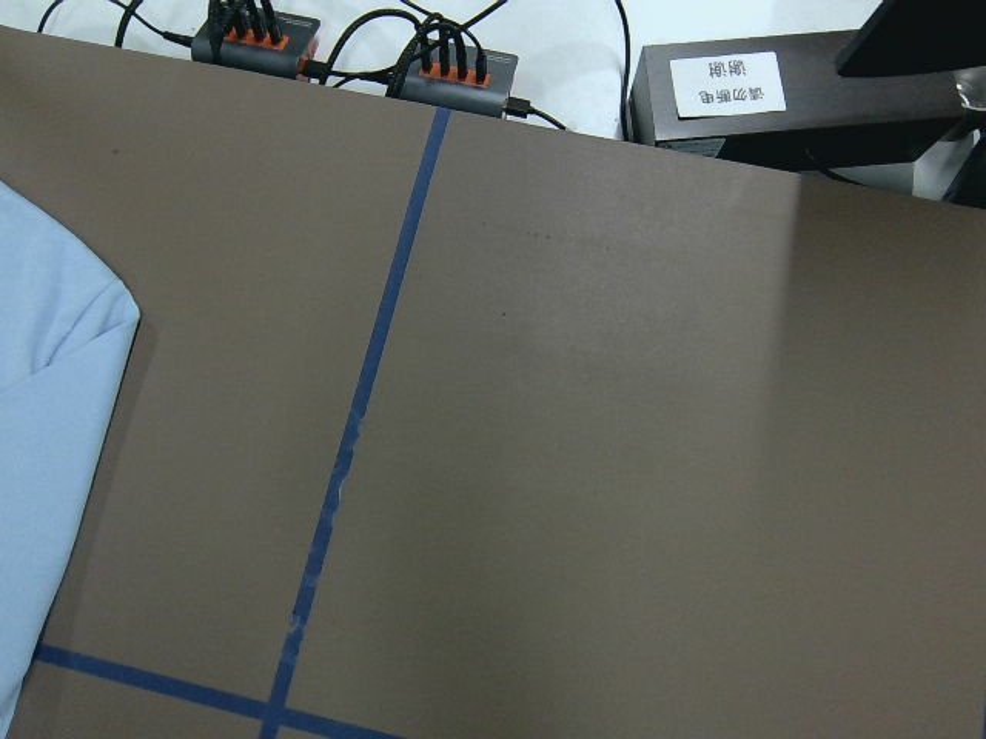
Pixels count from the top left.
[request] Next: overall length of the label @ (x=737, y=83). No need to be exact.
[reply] 0.08 m
